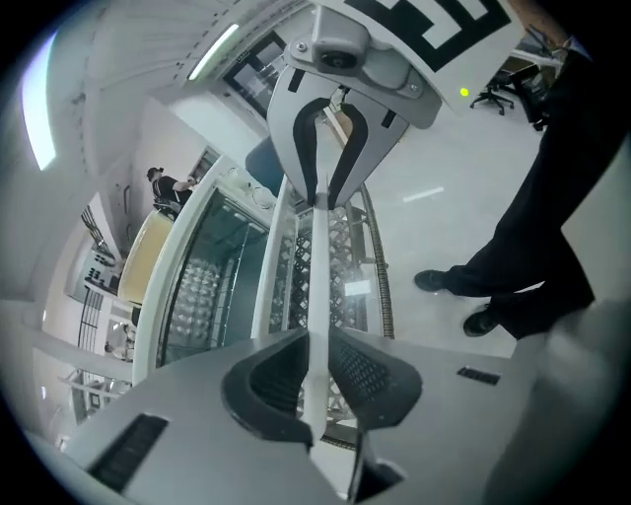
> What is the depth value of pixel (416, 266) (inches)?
That's 33.5 inches.
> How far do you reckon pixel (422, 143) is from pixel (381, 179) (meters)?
I'd say 0.660 meters.
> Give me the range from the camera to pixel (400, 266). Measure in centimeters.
89.9 centimeters.
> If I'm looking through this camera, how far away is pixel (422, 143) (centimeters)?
I'd say 111.9 centimeters.
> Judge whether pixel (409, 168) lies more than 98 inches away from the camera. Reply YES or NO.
NO
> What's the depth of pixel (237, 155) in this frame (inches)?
97.5 inches.
